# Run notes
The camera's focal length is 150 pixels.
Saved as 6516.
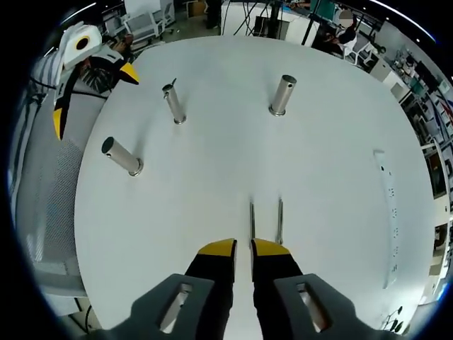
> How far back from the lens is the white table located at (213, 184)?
16.4 centimeters
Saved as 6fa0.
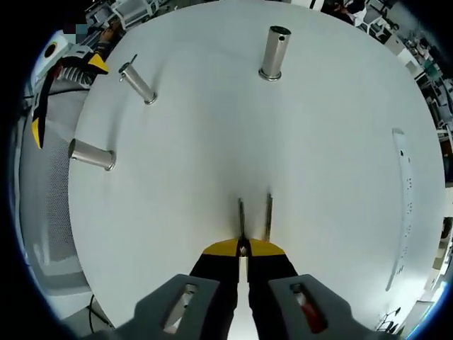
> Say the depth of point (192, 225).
12.1 centimeters
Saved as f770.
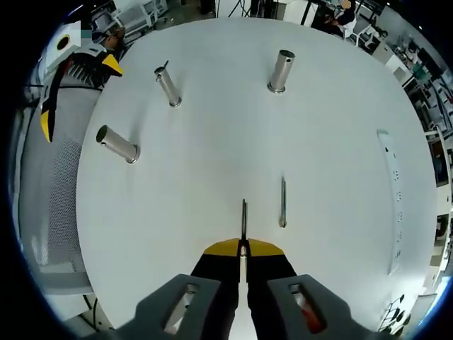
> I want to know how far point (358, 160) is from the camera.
16.6 centimeters
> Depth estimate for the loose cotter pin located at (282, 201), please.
15.1 centimeters
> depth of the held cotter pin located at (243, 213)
14.7 centimeters
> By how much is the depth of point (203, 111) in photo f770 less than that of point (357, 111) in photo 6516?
6.1 centimeters
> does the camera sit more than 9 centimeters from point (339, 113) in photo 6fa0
yes
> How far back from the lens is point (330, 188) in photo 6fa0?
12.2 centimeters
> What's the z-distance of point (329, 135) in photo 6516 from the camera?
19.9 centimeters
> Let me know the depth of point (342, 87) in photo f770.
20.1 centimeters
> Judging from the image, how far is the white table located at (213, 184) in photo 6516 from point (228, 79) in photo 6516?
19.1 centimeters
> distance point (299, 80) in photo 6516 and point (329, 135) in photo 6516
13.8 centimeters
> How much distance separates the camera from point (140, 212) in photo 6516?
14.7 centimeters
